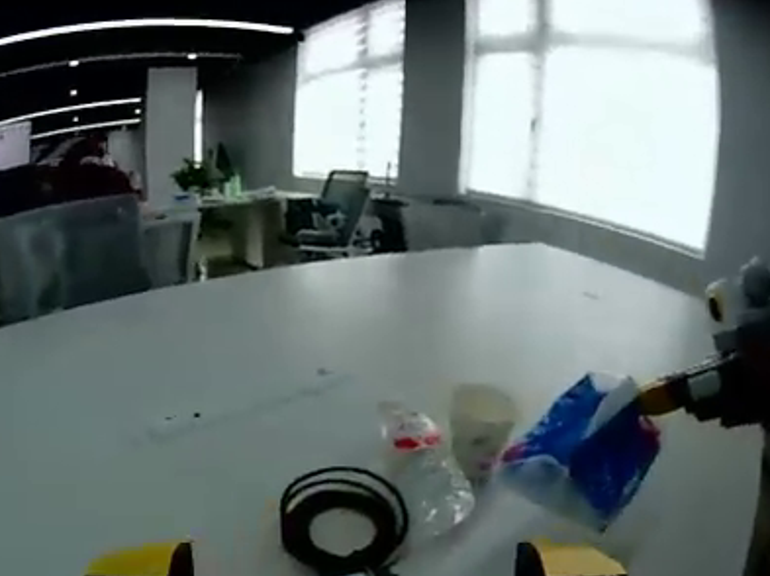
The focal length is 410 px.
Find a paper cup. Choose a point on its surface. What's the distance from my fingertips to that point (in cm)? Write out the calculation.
Where the fingertips would meet: pixel (373, 507), depth ≈ 12.4 cm
Paper cup: pixel (482, 410), depth ≈ 43.2 cm
Forward = object depth − fingertip depth = 43.2 − 12.4 = 30.8 cm
Right of the fingertips ≈ 11.2 cm
Down from the fingertips ≈ 1.7 cm
Total distance = √(forward² + right² + down²) = √(30.8² + 11.2² + 1.7²) = 32.8 cm
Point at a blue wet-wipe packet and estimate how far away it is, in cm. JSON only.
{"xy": [582, 461], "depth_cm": 25.9}
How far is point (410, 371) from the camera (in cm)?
59.0
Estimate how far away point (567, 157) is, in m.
2.22
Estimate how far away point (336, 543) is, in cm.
33.1
